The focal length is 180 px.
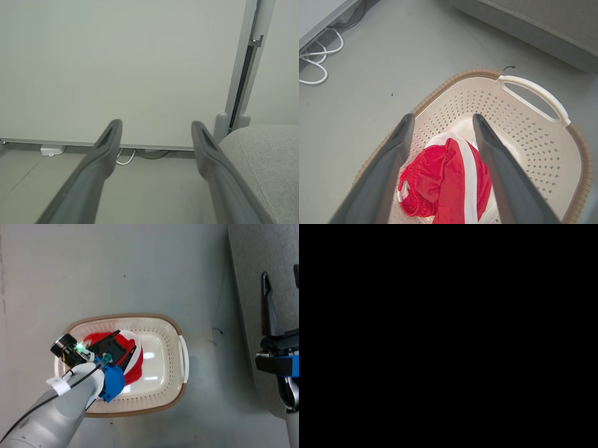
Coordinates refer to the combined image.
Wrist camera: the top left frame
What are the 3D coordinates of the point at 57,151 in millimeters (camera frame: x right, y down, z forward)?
(-410, 178, 795)

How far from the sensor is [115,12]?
1.675ft

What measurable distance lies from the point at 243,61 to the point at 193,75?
16.2cm

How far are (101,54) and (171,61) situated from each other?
224mm

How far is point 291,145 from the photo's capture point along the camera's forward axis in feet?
0.897

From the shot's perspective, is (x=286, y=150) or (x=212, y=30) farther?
(x=212, y=30)

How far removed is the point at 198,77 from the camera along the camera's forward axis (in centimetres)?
57.2

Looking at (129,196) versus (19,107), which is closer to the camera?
(129,196)

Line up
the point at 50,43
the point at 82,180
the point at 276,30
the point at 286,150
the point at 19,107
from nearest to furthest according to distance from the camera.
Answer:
the point at 82,180 < the point at 286,150 < the point at 276,30 < the point at 50,43 < the point at 19,107

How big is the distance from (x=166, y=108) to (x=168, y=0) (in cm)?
33.1

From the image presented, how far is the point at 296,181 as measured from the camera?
211 mm

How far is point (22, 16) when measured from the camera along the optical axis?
54.3cm

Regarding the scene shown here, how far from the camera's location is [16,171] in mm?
709

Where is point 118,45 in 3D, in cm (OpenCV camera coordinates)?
(-9.7, -20.6, 55.3)

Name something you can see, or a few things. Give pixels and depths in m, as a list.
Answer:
- grey seat (288,157): 0.249 m

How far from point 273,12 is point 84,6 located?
1.740 ft

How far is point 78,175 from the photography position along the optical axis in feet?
0.230

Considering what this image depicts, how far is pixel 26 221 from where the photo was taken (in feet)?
1.721
